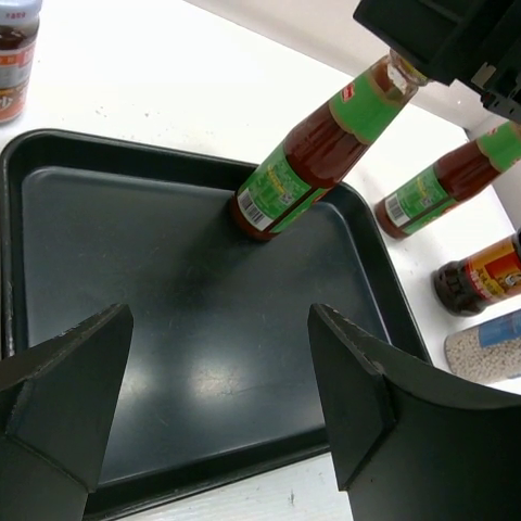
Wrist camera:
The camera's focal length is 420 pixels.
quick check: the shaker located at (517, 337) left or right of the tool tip right
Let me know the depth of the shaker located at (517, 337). 14.9 inches
